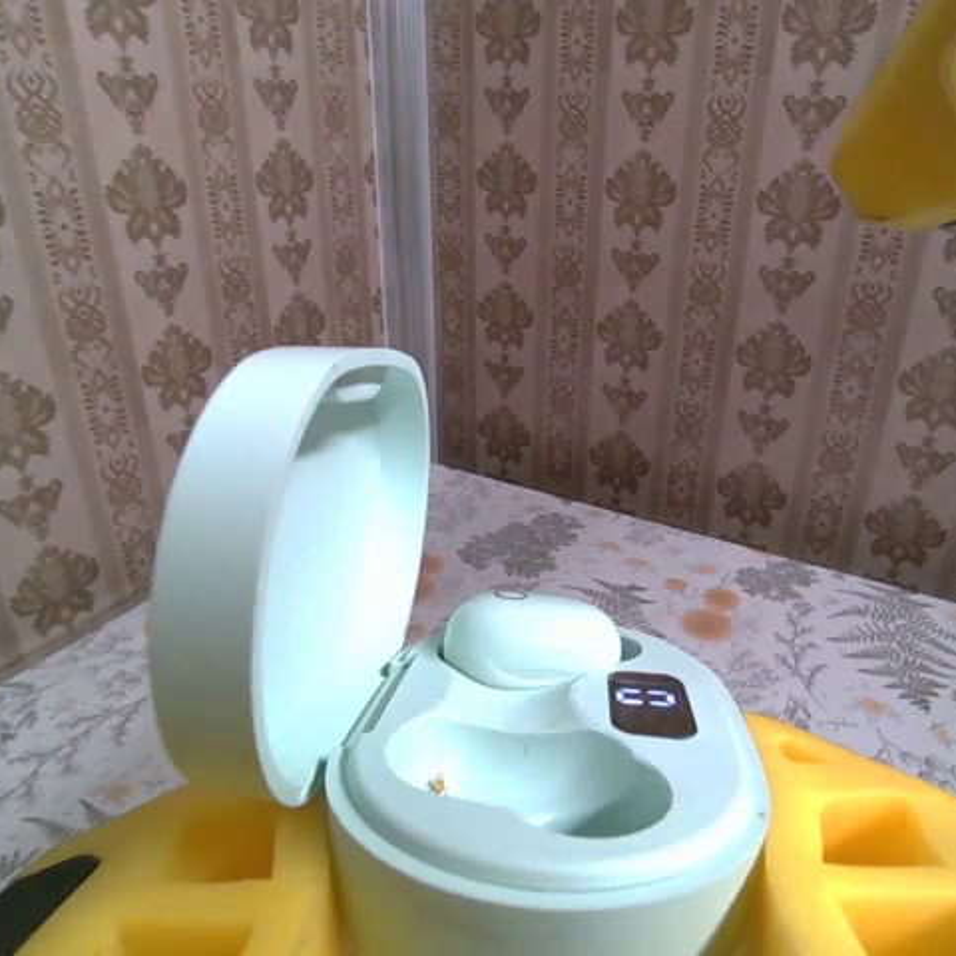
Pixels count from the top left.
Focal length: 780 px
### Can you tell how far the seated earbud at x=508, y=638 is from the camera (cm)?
8.7 cm

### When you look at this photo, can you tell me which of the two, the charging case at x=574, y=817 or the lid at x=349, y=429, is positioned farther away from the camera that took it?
the lid

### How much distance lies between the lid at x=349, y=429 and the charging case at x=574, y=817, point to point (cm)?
4.9 cm

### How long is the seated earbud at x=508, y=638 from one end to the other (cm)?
2.0 cm

